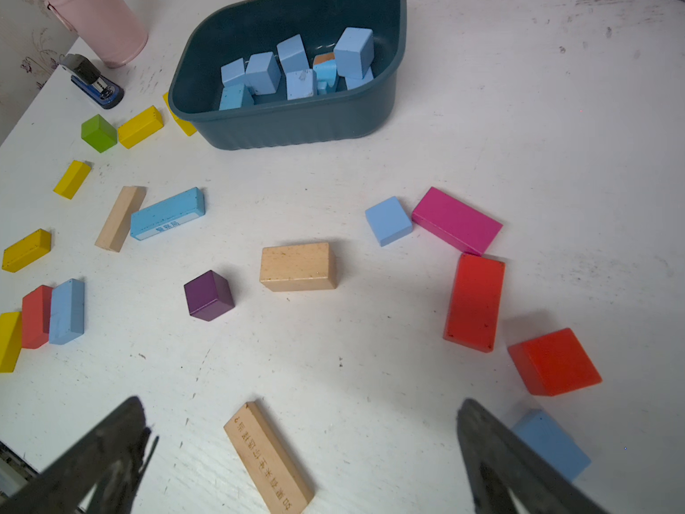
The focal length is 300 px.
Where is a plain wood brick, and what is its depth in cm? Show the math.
Pixel: (268, 456)
Endpoints: (249, 473), (285, 450)
Size in the image = sqrt((285 - 249)^2 + (473 - 450)^2) = 43 px
Physical size ≈ 3.0 cm
Depth = focal length * physical size / size in the image = 300 * 3.0 / 43 = 20.9 cm
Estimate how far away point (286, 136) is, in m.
0.32
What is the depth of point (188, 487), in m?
0.23
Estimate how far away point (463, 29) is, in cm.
32.8
